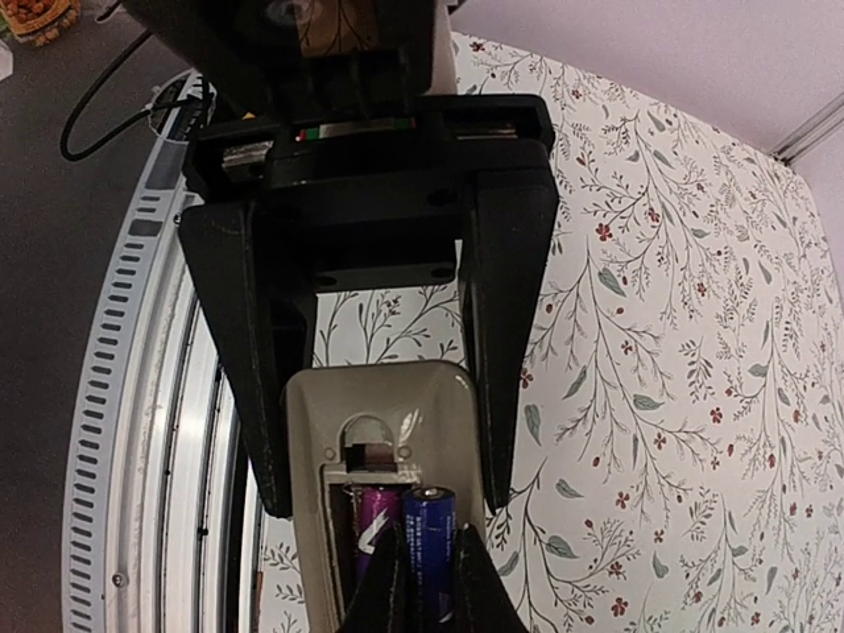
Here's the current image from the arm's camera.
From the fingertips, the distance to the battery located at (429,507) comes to 16 mm.
